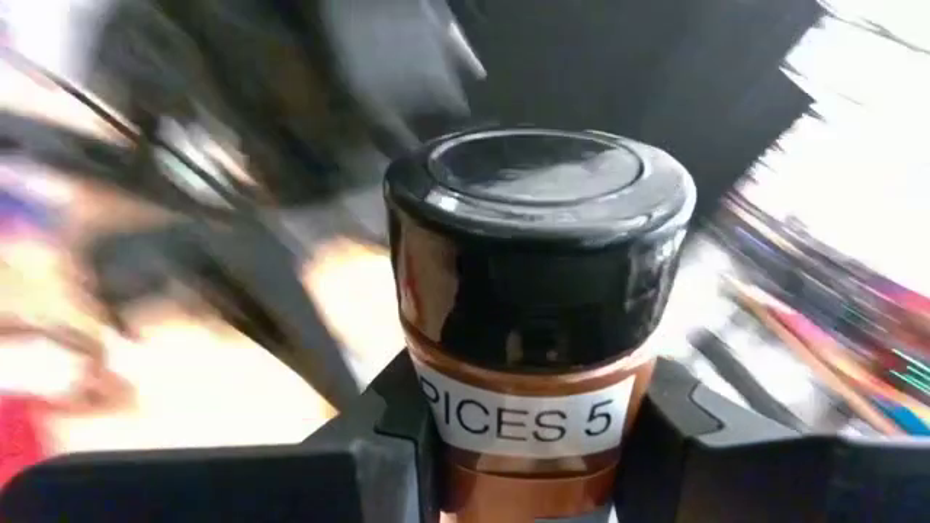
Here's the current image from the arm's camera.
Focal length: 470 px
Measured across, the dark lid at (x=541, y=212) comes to 3.7 centimetres.
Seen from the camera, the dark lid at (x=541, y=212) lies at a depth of 5.6 centimetres.
